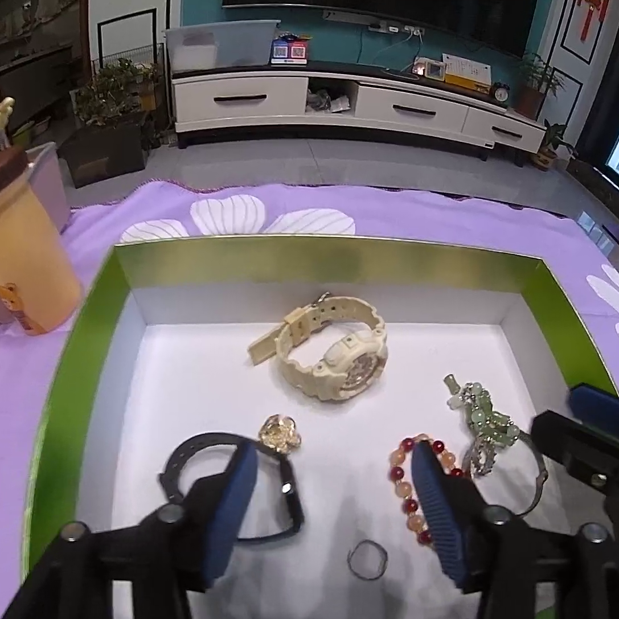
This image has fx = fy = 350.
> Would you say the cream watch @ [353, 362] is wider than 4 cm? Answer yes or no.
yes
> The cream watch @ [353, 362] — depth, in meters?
approximately 0.178 m
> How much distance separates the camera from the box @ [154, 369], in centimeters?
approximately 20.2 cm
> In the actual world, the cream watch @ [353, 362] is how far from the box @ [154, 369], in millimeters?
approximately 126 mm
